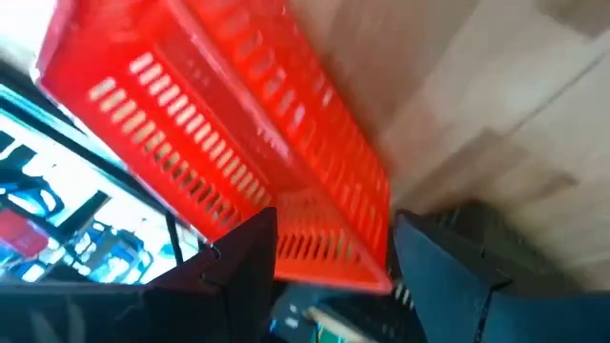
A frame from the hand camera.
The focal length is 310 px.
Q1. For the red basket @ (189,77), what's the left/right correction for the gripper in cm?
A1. 7.6 centimeters left

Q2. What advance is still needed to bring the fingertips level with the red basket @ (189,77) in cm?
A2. roughly 8.3 centimeters

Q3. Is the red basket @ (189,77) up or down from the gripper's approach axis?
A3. up

